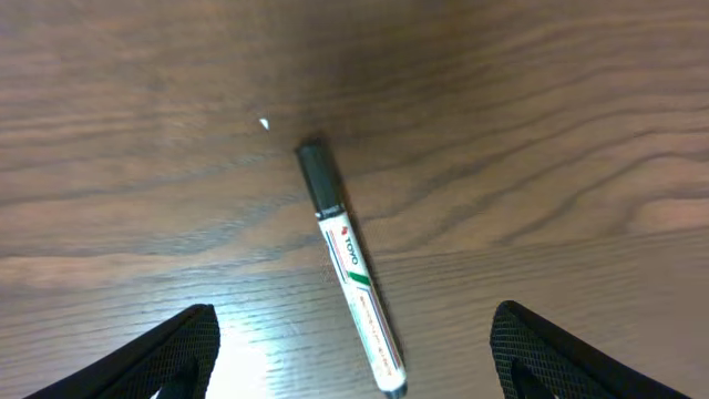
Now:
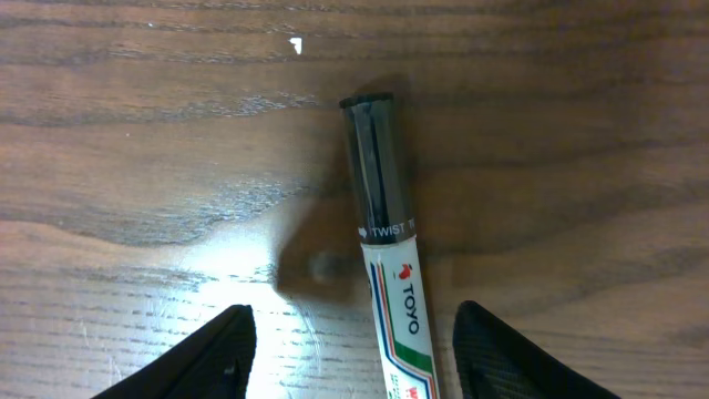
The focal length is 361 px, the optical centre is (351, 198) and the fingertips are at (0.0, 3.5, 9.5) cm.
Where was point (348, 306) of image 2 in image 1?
[319, 264]
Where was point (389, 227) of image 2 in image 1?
[330, 208]
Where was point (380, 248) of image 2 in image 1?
[328, 221]
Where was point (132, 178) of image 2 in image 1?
[177, 214]
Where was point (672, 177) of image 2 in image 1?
[470, 159]
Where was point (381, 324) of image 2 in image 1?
[337, 262]
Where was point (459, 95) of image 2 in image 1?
[354, 136]
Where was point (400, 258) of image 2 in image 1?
[340, 224]
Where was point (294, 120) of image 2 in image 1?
[269, 164]
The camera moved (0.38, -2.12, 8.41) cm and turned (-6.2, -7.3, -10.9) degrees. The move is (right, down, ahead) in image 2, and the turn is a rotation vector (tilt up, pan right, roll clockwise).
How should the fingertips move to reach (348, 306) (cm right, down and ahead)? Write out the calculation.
Match in image 1: (319, 264)
Lens distortion: small
With the camera's turn undone = (319, 264) rotated by (6.2, 7.3, 10.9) degrees = (357, 221)
Parallax in y = 221 − 306 = -85 px
Pixels from centre = 221 − 198 = 23 px
Depth = (focal length × move down − pixels from centre × move ahead) / parallax = (361 × (-2.12) − 23 × 8.41) / (-85) = (-765.32 − 193.43) / (-85) = -958.75 / (-85) = 11.3 cm
Right of the camera = (x − centre x) × depth / focal length = (348 − 351) × 11.3 / 361 = -0.1 cm
Down from the camera = (y − centre y) × depth / focal length = (306 − 198) × 11.3 / 361 = 3.4 cm
Offset = (right, down, depth) − fingertips = (-0.1, 3.4, 11.3) − (0.0, 3.5, 9.5) = (-0.1, -0.1, 1.8) cm
Between the fingers? no
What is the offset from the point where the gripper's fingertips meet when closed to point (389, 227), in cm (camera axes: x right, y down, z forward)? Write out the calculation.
Match in image 1: (330, 208)
Lens distortion: small
With the camera's turn undone = (330, 208) rotated by (6.2, 7.3, 10.9) degrees = (378, 169)
Parallax in y = 169 − 227 = -58 px
Pixels from centre = 169 − 198 = -29 px
Depth = (focal length × move down − pixels from centre × move ahead) / parallax = (361 × (-2.12) − (-29) × 8.41) / (-58) = (-765.32 − (-243.89)) / (-58) = -521.43 / (-58) = 9.0 cm
Right of the camera = (x − centre x) × depth / focal length = (389 − 351) × 9.0 / 361 = 0.9 cm
Down from the camera = (y − centre y) × depth / focal length = (227 − 198) × 9.0 / 361 = 0.7 cm
Offset = (right, down, depth) − fingertips = (0.9, 0.7, 9.0) − (0.0, 3.5, 9.5) = (0.9, -2.8, -0.5) cm
Between the fingers? no
